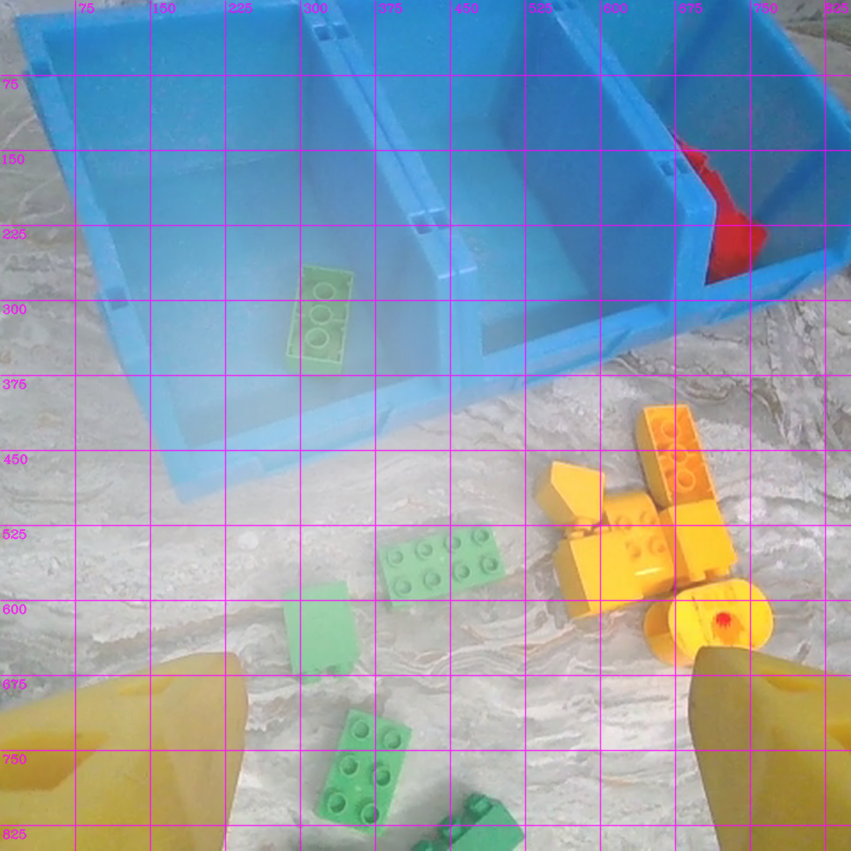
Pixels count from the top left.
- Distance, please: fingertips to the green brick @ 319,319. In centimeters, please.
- 35.0 centimetres
